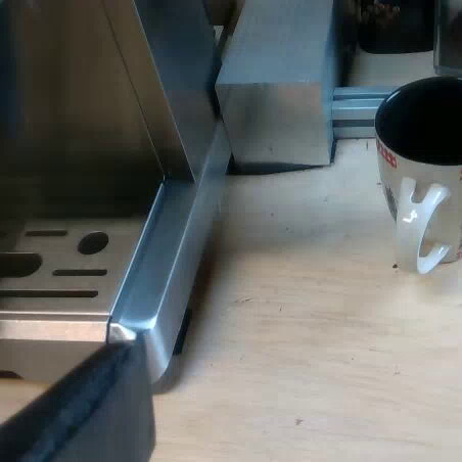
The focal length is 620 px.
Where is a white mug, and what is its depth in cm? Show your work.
Location: (448, 130)
Edges: (443, 76), (458, 259)
Span in the image = √((458 − 443)² + (259 − 76)²) = 184 px
Actual span ≈ 11.5 cm
Distance from the camera = focal length × actual span ÷ span in the image = 620 × 11.5 ÷ 184 = 38.8 cm
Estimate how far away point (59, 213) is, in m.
0.411
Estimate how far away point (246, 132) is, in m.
0.468
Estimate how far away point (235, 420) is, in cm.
36.0
